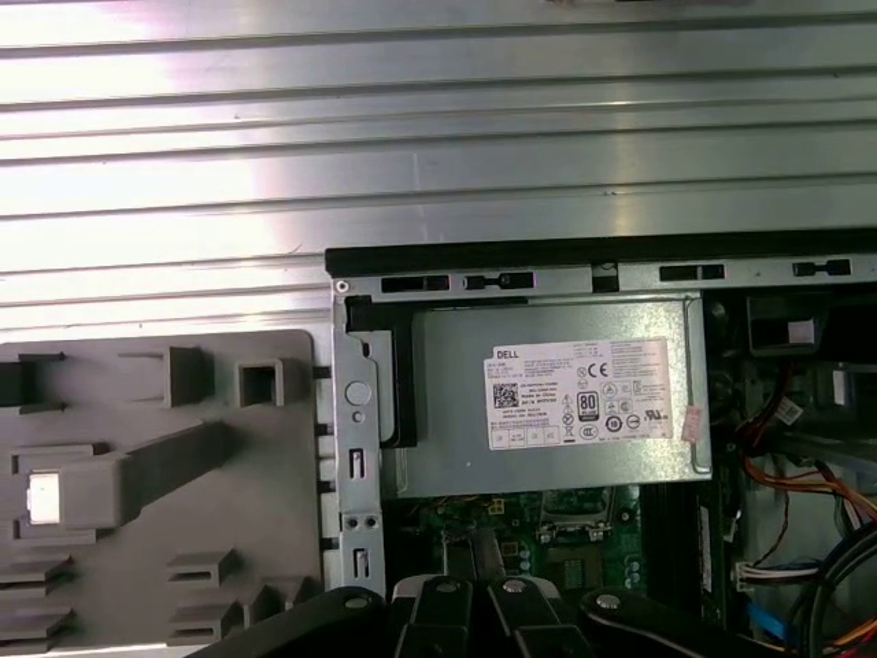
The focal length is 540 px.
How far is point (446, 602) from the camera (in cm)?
10.4
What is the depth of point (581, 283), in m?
0.217
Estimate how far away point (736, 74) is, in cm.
39.7
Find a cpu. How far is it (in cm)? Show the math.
Location: (47, 498)
Endpoints: (42, 470), (44, 524)
Apparent size = √((44 − 42)² + (524 − 470)²) = 54 px
Actual size ≈ 3.5 cm
Depth = focal length × actual size ÷ apparent size = 540 × 3.5 ÷ 54 = 35.0 cm
